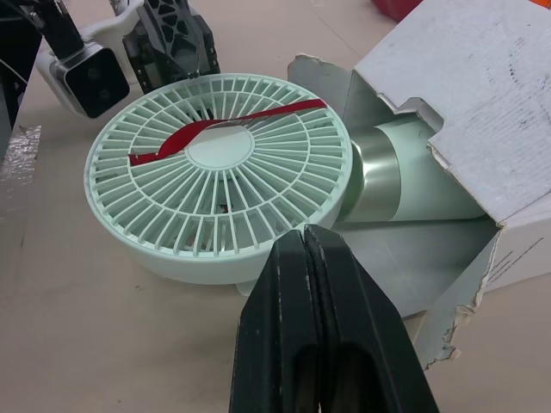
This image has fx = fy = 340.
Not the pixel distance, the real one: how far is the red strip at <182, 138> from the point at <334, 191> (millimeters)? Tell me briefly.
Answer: About 83 mm.
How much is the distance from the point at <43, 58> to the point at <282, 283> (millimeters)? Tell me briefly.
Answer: Roughly 249 mm in a straight line.
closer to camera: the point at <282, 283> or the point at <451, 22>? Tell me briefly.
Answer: the point at <282, 283>
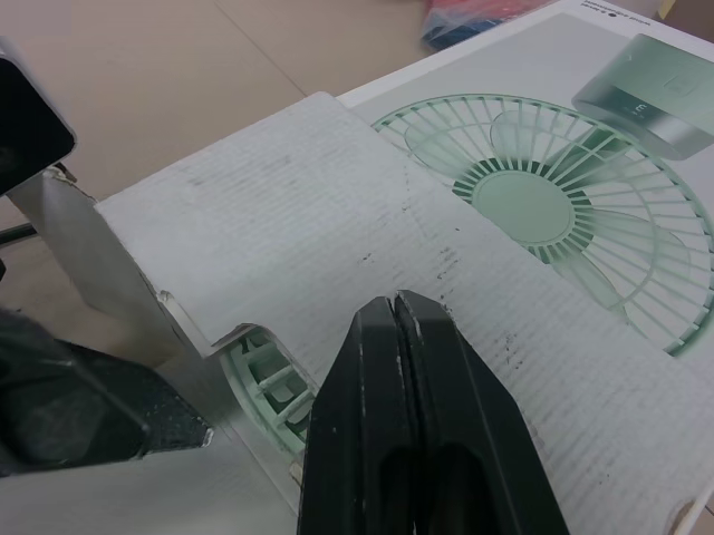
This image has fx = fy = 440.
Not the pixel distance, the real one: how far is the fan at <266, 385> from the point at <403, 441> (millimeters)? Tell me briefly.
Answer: About 57 mm.
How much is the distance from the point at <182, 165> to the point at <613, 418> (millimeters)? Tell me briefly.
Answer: Roughly 129 mm in a straight line.
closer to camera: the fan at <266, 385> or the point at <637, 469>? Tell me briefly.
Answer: the point at <637, 469>
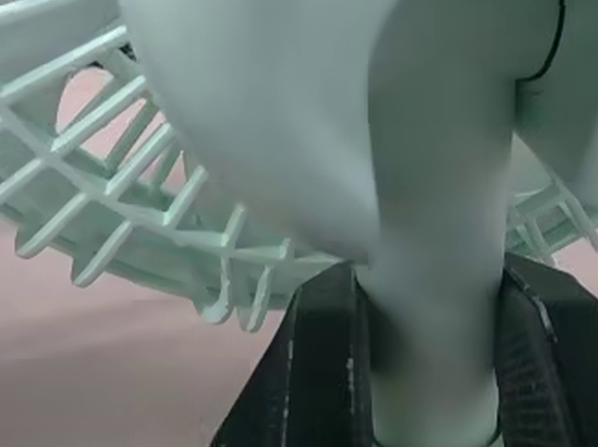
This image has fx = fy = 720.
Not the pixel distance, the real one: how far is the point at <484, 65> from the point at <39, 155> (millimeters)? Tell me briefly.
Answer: About 54 mm.
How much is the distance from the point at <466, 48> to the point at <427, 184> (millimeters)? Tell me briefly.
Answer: Roughly 14 mm in a straight line.
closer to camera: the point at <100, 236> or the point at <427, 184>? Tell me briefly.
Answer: the point at <427, 184>
